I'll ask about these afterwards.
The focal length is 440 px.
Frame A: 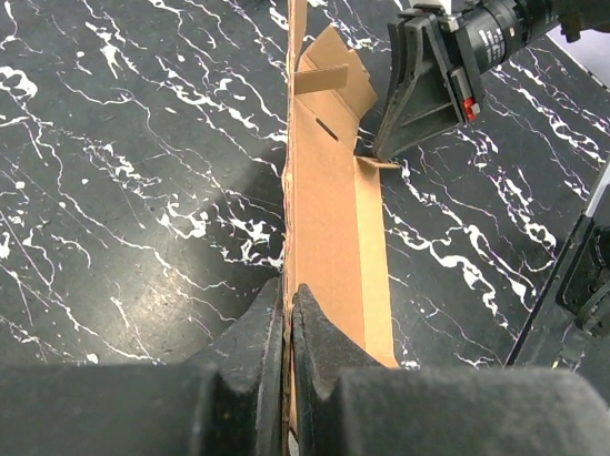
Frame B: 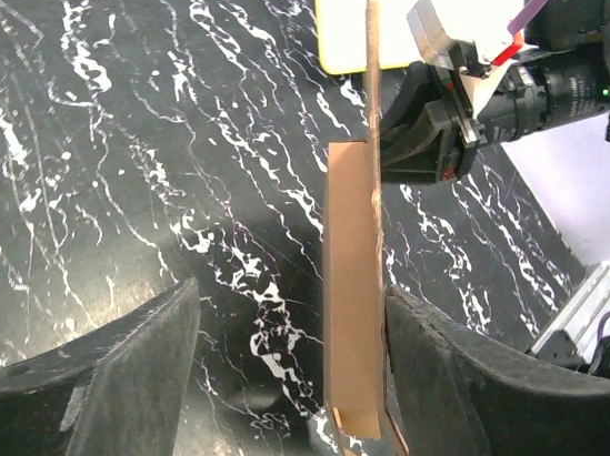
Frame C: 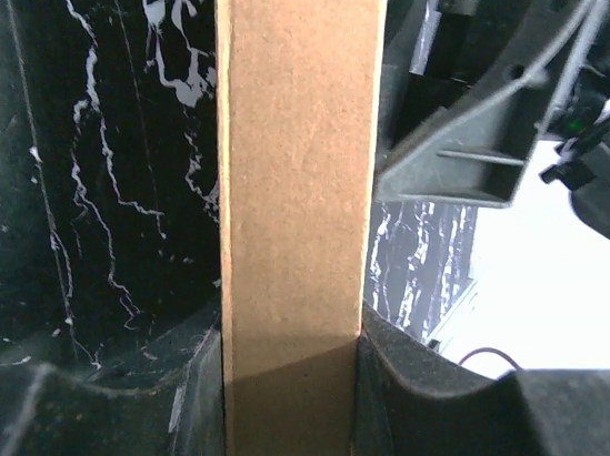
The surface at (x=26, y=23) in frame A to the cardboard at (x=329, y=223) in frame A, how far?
13.0 in
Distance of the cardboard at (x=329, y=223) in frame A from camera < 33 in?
Yes
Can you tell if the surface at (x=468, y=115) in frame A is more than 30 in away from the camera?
No
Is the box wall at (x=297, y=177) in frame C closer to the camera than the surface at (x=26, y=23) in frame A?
Yes
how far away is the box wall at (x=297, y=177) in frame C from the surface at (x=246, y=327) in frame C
1.4 in
